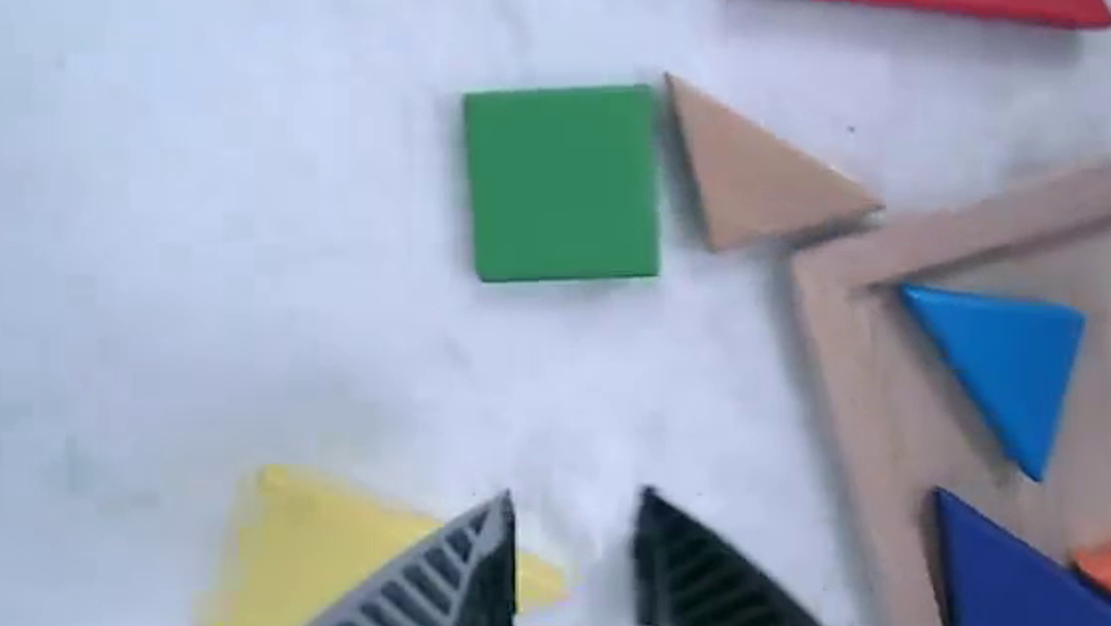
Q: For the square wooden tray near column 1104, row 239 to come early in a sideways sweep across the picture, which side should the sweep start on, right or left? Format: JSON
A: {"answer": "right"}
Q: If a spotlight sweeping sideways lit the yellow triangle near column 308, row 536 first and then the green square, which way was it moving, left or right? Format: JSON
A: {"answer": "right"}
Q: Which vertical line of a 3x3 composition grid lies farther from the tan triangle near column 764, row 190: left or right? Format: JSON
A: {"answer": "left"}
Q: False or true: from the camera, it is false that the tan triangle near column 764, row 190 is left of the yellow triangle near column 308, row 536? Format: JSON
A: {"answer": "true"}
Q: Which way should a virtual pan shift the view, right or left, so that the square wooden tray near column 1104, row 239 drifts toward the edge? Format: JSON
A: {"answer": "left"}
